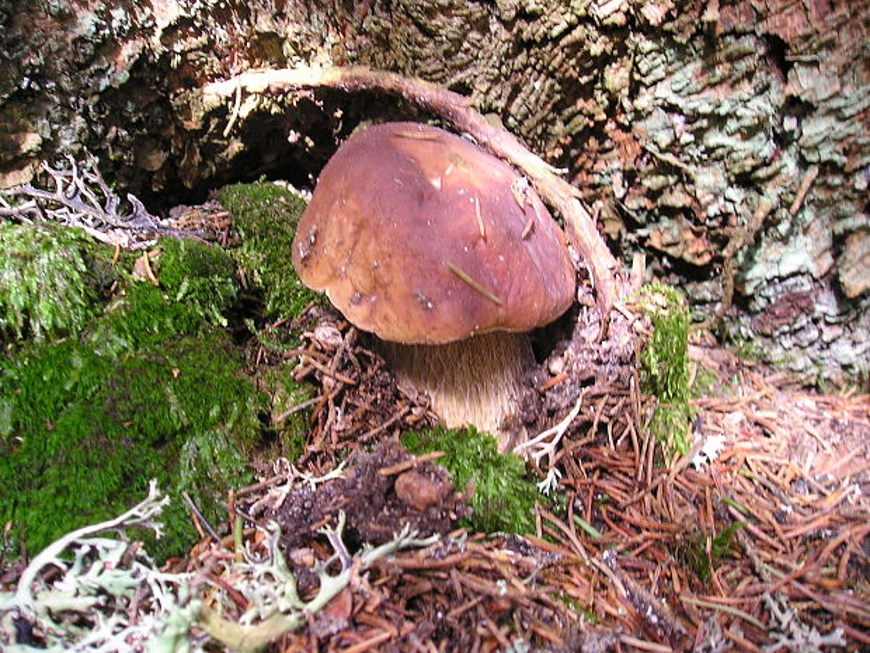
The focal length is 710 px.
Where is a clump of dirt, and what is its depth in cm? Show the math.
Location: (373, 500)
Edges: (267, 514), (460, 493)
Size in pixels = √((460 - 267)² + (514 - 493)²) = 194 px
Real size ≈ 4.9 cm
Distance from the camera = focal length × real size / size in pixels = 710 × 4.9 / 194 = 17.9 cm
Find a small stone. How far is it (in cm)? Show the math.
Location: (420, 490)
Edges: (396, 486), (446, 495)
Size in pixels = √((446 - 396)² + (495 - 486)²) = 51 px
Real size ≈ 1.3 cm
Distance from the camera = focal length × real size / size in pixels = 710 × 1.3 / 51 = 18.1 cm
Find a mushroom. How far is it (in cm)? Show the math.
Location: (438, 266)
Edges: (354, 136), (514, 434)
Size in pixels = √((514 - 354)² + (434 - 136)²) = 338 px
Real size ≈ 9.2 cm
Distance from the camera = focal length × real size / size in pixels = 710 × 9.2 / 338 = 19.3 cm
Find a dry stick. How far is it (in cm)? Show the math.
Location: (459, 122)
Edges: (249, 72), (619, 268)
Size in pixels = √((619 - 249)² + (268 - 72)²) = 419 px
Real size ≈ 14.3 cm
Distance from the camera = focal length × real size / size in pixels = 710 × 14.3 / 419 = 24.2 cm
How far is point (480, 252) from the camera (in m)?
0.187
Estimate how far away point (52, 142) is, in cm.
22.2
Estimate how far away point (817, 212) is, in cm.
22.4
